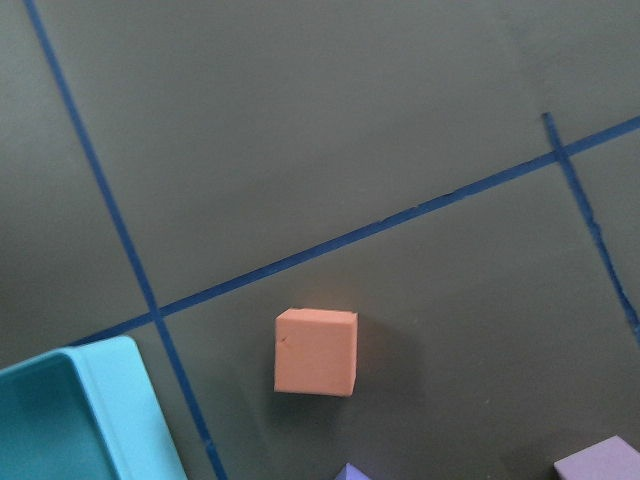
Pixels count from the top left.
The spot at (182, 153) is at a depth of 17 inches.
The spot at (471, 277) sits 16 inches from the camera.
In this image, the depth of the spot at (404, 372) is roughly 17 inches.
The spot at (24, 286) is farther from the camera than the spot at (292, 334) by 4 inches.
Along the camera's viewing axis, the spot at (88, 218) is 17 inches out.
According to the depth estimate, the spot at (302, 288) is 17 inches from the camera.
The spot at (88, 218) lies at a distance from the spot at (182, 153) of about 4 inches.
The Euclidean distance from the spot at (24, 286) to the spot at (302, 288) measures 10 inches.
